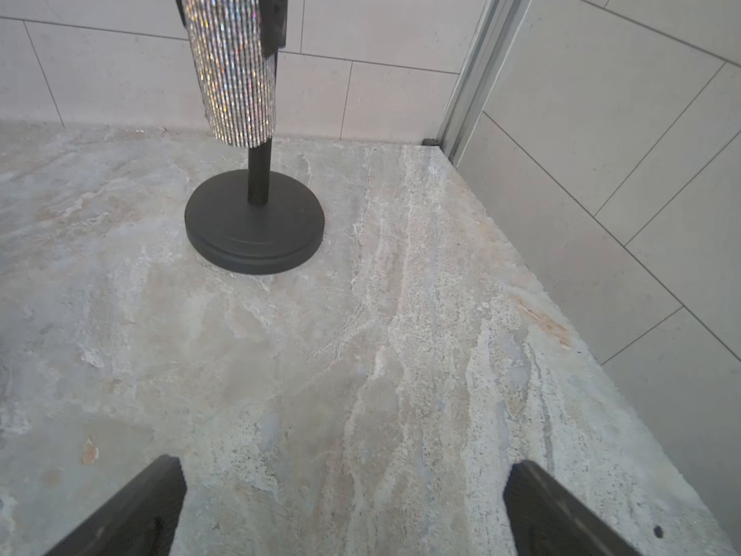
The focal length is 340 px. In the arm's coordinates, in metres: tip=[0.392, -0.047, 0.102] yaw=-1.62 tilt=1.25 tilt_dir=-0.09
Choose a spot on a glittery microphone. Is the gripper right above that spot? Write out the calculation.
Glittery microphone: at (235, 50)
Spot straight below the gripper: (318, 539)
Offset right in the image ≈ -0.065 m
Offset up in the image ≈ 0.161 m
Image right, in the arm's axes = (cos(yaw), sin(yaw)) = (cos(-1.62), sin(-1.62)) = (-0.049, -0.999)
Image up, in the arm's axes = (-sin(yaw), cos(yaw)) = (0.999, -0.049)
Move = offset right × image right + offset up × image up = -0.065 × (-0.049, -0.999) + 0.161 × (0.999, -0.049) = (0.164, 0.057) m
Target = tip + move = (0.392, -0.047) + (0.164, 0.057) = (0.556, 0.010) m
Length of the move = √(0.164² + 0.057²) = 0.174 m
Lined up (within 0.02 m)? 0.174 ≥ 0.02, so no
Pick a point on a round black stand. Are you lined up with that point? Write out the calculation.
Round black stand: at (256, 230)
Spot straight below the gripper: (318, 539)
Offset right in the image ≈ -0.062 m
Offset up in the image ≈ 0.174 m
Image right, in the arm's axes = (cos(yaw), sin(yaw)) = (cos(-1.62), sin(-1.62)) = (-0.049, -0.999)
Image up, in the arm's axes = (-sin(yaw), cos(yaw)) = (0.999, -0.049)
Move = offset right × image right + offset up × image up = -0.062 × (-0.049, -0.999) + 0.174 × (0.999, -0.049) = (0.177, 0.053) m
Target = tip + move = (0.392, -0.047) + (0.177, 0.053) = (0.569, 0.006) m
Length of the move = √(0.177² + 0.053²) = 0.185 m
Lined up (within 0.02 m)? 0.185 ≥ 0.02, so no
